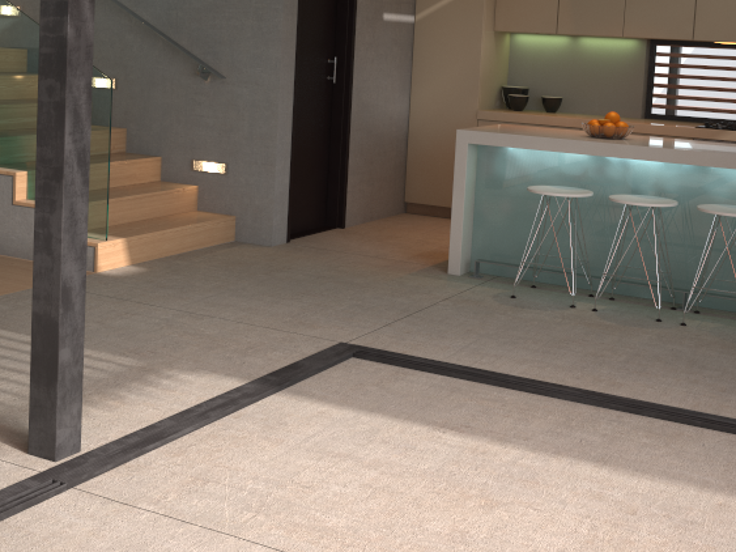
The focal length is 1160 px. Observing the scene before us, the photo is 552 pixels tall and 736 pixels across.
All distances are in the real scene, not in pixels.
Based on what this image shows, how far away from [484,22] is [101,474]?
19.9 feet

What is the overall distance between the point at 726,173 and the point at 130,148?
4.10 meters

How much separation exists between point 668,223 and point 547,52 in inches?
123

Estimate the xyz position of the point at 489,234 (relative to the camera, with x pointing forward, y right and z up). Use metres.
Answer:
(7.23, 0.76, 0.26)

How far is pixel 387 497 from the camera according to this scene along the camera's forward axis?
378 centimetres

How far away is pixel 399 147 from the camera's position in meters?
9.33

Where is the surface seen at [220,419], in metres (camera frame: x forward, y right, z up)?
(4.41, -0.55, -0.53)

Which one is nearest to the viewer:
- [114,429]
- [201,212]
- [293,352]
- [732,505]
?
[732,505]

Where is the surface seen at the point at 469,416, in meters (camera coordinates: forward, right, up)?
(4.62, 0.40, -0.54)

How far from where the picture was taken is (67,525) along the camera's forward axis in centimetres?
343

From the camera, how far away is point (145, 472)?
3855 mm

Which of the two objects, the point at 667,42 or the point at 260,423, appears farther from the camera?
the point at 667,42

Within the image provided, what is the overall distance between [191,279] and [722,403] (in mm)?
3067

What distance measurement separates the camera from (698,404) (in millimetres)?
4878

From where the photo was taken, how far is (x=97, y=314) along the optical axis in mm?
5738

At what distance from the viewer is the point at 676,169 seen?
6.63 metres

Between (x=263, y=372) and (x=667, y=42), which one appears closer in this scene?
(x=263, y=372)

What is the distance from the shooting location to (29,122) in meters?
6.86

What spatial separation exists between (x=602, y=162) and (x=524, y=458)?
120 inches

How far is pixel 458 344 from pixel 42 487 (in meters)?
2.43

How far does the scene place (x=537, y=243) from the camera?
6.79 meters

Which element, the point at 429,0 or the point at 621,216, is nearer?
the point at 621,216

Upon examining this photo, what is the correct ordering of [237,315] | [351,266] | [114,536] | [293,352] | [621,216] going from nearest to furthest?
[114,536], [293,352], [237,315], [621,216], [351,266]
